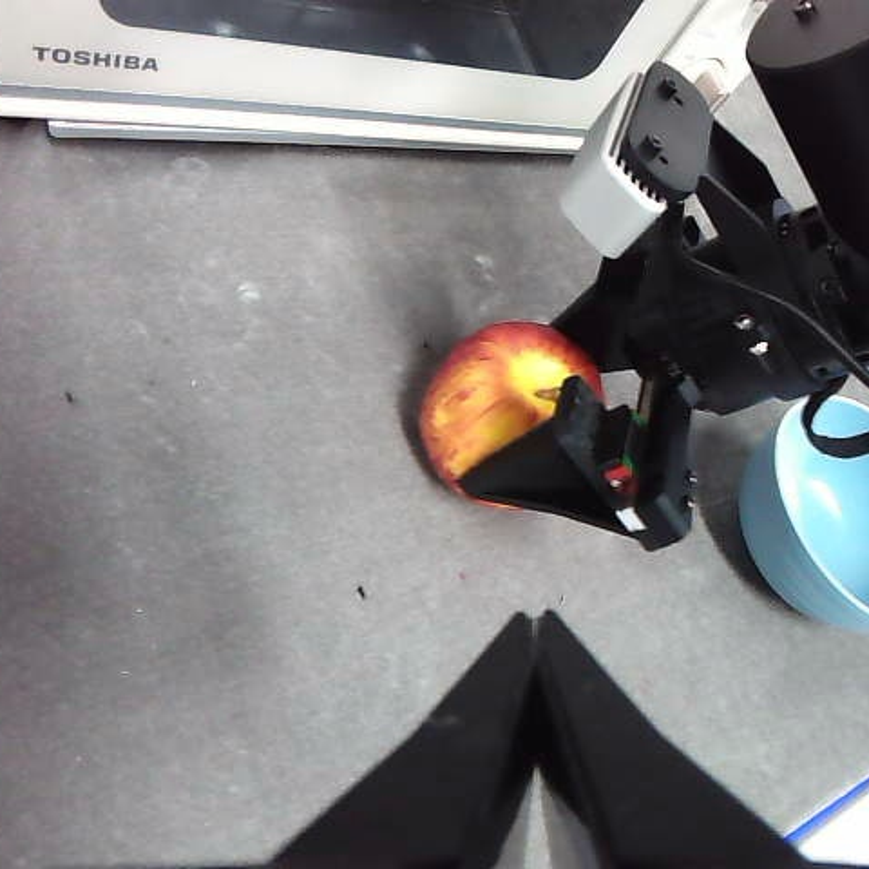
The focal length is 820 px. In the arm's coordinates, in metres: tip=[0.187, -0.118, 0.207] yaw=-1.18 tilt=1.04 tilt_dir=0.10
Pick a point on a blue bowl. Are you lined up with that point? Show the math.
Blue bowl: pixel (855, 538)
Where the gripper would land if lowered vertically: (282, 839)
Error right in the picture ~ 0.275 m
Error up in the picture ~ 0.164 m
Picture right, in the arm's axes = (cos(yaw), sin(yaw)) = (cos(-1.18), sin(-1.18)) = (0.381, -0.925)
Picture up, in the arm's axes = (-sin(yaw), cos(yaw)) = (0.925, 0.381)
Move = error right * picture right + error up * picture up = 0.275 * (0.381, -0.925) + 0.164 * (0.925, 0.381) = (0.256, -0.192) m
New position = tip + move = (0.187, -0.118) + (0.256, -0.192) = (0.443, -0.310) m
Length of the move = sqrt(0.256**2 + (-0.192)**2) = 0.320 m
Lined up (within 0.02 m)? 0.320 >= 0.02, so no
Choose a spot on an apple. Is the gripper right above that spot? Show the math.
Apple: pixel (493, 390)
Where the gripper would land if lowered vertically: (282, 839)
Error right in the picture ~ 0.037 m
Error up in the picture ~ 0.143 m
Picture right, in the arm's axes = (cos(yaw), sin(yaw)) = (cos(-1.18), sin(-1.18)) = (0.381, -0.925)
Picture up, in the arm's axes = (-sin(yaw), cos(yaw)) = (0.925, 0.381)
Move = error right * picture right + error up * picture up = 0.037 * (0.381, -0.925) + 0.143 * (0.925, 0.381) = (0.146, 0.020) m
New position = tip + move = (0.187, -0.118) + (0.146, 0.020) = (0.333, -0.098) m
Length of the move = sqrt(0.146**2 + 0.020**2) = 0.147 m
Lined up (within 0.02 m)? 0.147 >= 0.02, so no
